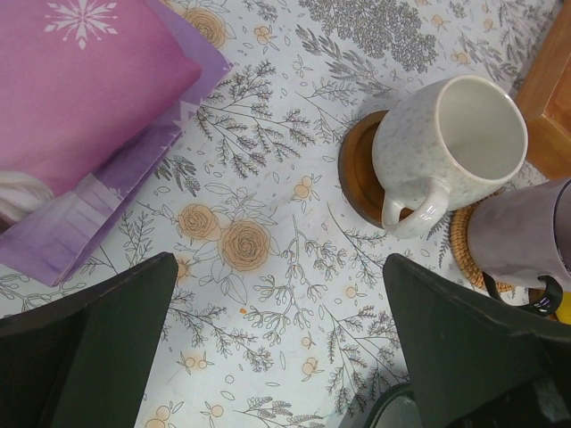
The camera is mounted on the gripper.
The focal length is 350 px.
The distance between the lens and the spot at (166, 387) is 23.9 cm.
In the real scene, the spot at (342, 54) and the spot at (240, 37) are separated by 9.4 cm, point to point.
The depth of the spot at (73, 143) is 21.1 cm.
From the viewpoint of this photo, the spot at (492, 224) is 28.7 cm away.
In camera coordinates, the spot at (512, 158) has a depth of 24.1 cm.
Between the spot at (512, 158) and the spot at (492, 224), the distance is 6.7 cm.
